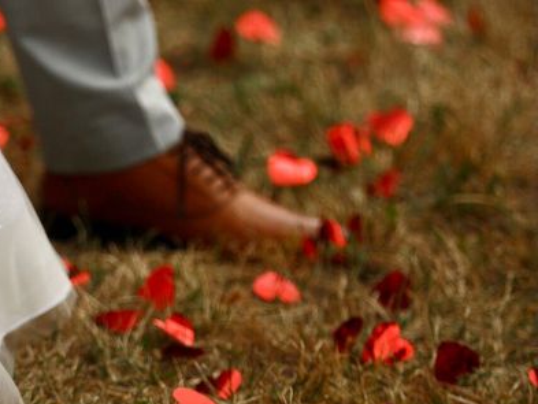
The range from the camera to the brown leather shoe is 2.00 m.
The estimate for the length of the brown leather shoe is 0.28 m.
From the image, the width of the brown leather shoe is estimated at 0.11 m.
